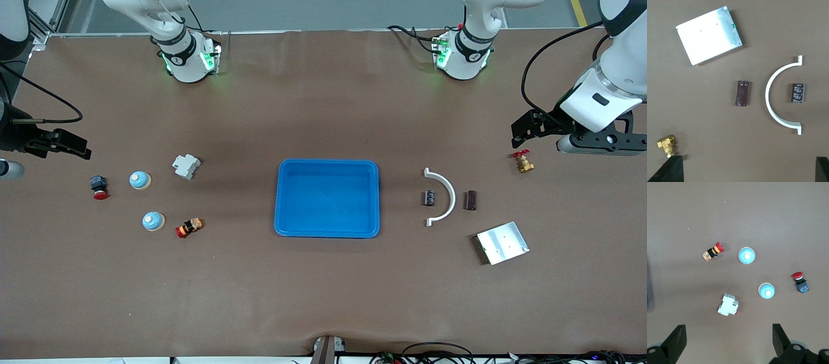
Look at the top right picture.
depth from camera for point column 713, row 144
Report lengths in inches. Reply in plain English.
Relative to the camera, point column 713, row 144 sits at a depth of 24.1 in.
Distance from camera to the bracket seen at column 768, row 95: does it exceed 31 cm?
Yes
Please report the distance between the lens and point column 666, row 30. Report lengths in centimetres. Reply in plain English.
The depth of point column 666, row 30 is 58.2 cm.
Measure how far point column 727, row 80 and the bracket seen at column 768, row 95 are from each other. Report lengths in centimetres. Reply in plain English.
The distance of point column 727, row 80 from the bracket seen at column 768, row 95 is about 11.3 cm.
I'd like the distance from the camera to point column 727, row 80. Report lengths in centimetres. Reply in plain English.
Looking through the camera, point column 727, row 80 is about 58.4 cm away.
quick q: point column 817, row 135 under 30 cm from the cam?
No
